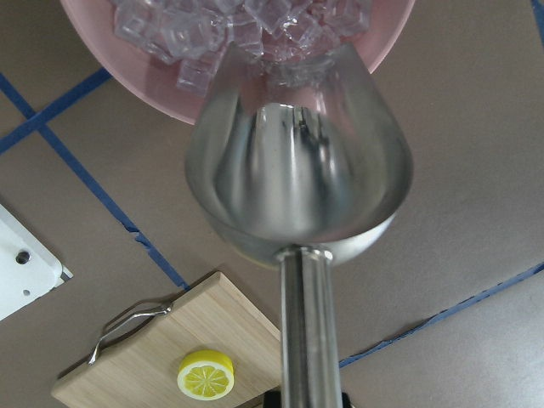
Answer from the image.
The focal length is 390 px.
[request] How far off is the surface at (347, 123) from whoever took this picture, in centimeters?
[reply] 15.4 centimeters.
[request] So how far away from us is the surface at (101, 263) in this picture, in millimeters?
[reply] It's about 385 millimeters away.
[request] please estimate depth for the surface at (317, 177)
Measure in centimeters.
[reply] The surface at (317, 177) sits about 14.0 centimeters away.
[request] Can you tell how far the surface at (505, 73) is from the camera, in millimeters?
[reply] Somewhere near 335 millimeters.
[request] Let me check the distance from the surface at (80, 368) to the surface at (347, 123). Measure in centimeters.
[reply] Roughly 42.2 centimeters.
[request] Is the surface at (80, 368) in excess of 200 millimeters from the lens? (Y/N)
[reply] Y.
